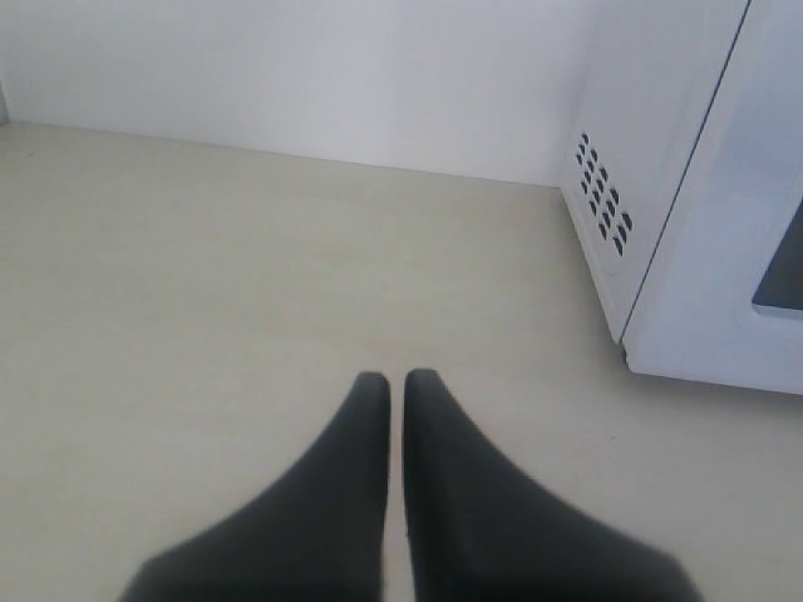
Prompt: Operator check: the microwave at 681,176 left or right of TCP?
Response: right

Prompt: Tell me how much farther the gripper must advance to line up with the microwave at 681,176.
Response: 26.1 centimeters

